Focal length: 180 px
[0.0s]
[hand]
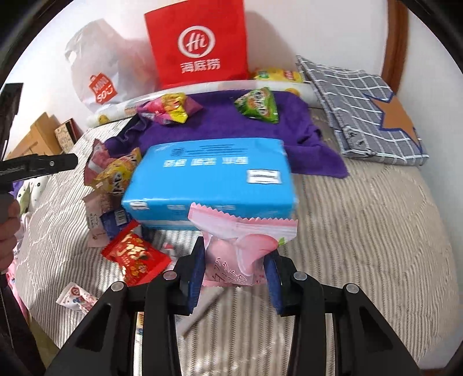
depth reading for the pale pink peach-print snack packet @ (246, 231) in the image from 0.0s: 10.1 cm
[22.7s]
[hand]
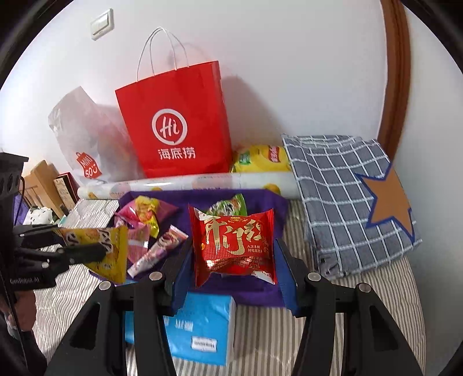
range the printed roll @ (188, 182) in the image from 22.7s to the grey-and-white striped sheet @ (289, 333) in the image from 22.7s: 32.6 cm
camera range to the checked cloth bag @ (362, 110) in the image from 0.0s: 26.7 cm
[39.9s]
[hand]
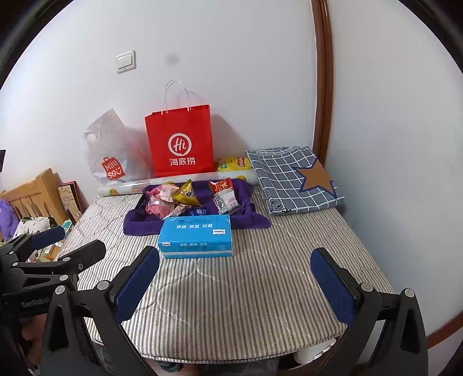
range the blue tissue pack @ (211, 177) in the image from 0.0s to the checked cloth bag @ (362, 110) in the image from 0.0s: 34.8 cm
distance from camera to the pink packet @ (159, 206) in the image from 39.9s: 45.3 cm
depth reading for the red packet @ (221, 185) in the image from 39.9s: 51.8 cm
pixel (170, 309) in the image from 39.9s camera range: 26.1 cm
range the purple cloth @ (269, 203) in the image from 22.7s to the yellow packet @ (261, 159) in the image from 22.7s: 13.4 cm
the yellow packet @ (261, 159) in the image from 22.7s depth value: 41.0 cm
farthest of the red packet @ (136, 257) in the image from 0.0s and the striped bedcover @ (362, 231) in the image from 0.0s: the striped bedcover
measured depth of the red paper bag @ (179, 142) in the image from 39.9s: 57.4 cm
